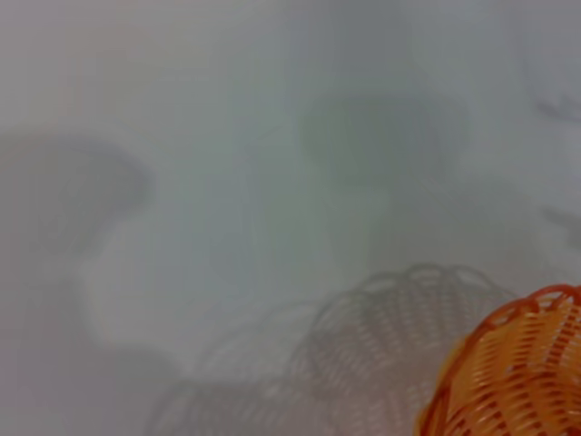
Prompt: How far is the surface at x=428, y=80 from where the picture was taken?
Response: roughly 33.1 cm

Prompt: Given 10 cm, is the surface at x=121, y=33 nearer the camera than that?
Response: nope

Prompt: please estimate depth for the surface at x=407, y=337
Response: roughly 27.9 cm

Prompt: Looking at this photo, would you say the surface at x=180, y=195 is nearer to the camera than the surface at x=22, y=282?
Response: nope

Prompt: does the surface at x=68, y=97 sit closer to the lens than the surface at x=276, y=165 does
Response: yep

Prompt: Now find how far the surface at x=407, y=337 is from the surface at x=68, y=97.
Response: roughly 19.3 cm

